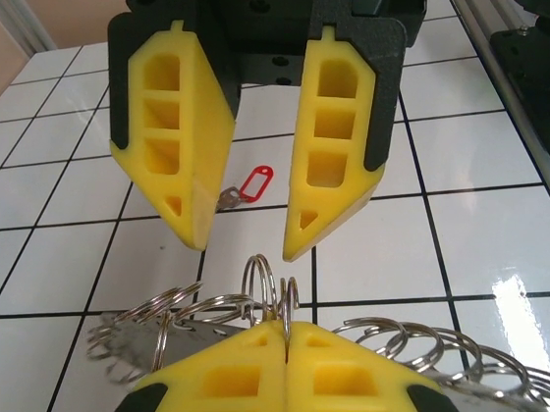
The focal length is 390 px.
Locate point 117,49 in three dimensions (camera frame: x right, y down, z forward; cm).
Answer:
(-4.5, -4.5, 11.0)

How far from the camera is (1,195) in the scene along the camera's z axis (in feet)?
1.522

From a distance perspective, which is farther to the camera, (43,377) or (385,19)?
(43,377)

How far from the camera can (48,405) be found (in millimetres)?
296

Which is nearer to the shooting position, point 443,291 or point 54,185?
point 443,291

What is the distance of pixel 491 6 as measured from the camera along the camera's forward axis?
50.8 centimetres

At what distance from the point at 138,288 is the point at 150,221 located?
0.075 m

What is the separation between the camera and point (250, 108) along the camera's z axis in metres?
0.473

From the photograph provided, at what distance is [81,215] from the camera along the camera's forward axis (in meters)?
0.416

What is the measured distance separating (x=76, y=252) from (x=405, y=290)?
30.9 centimetres

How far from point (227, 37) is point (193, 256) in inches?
9.65

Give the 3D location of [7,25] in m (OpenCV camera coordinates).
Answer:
(-0.474, -0.321, 0.685)

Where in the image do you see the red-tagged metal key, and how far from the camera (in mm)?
(251, 184), 394 mm

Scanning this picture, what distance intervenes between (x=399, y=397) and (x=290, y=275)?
0.862 feet

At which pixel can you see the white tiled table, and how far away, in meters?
[480,237], 0.308 meters

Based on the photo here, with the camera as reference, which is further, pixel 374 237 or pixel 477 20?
pixel 477 20

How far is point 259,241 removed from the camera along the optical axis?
1.146ft

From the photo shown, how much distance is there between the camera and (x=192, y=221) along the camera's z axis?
0.114 m

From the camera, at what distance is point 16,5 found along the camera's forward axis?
26.57 inches
